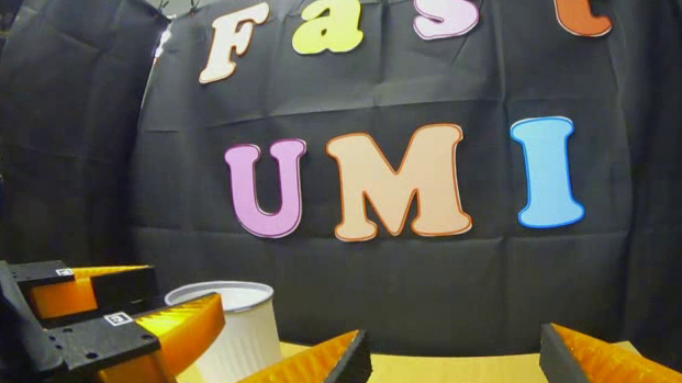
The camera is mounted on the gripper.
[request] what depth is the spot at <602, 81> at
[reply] 55.9 centimetres
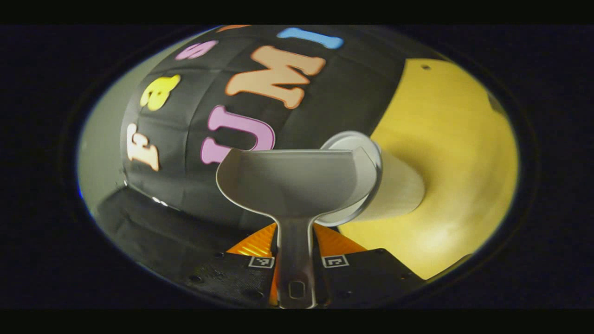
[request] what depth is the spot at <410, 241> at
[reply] 23.2 centimetres
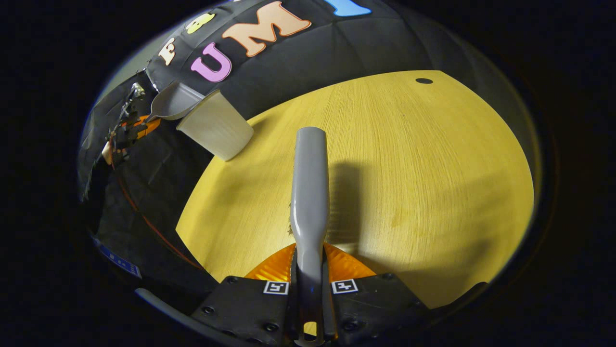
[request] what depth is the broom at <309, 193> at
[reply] 11.1 centimetres
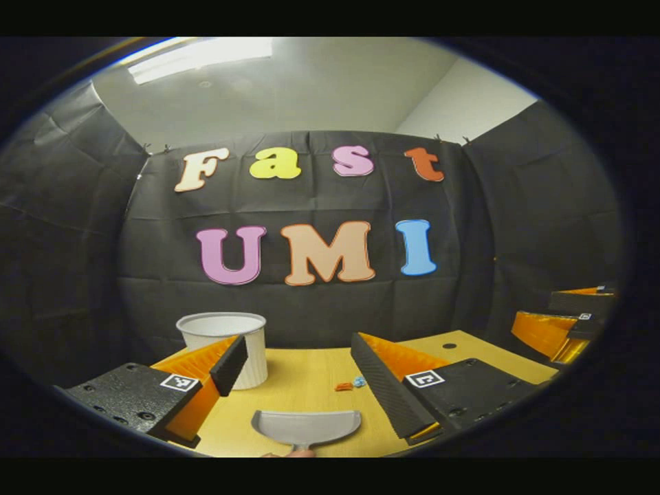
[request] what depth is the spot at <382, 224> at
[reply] 71.4 centimetres
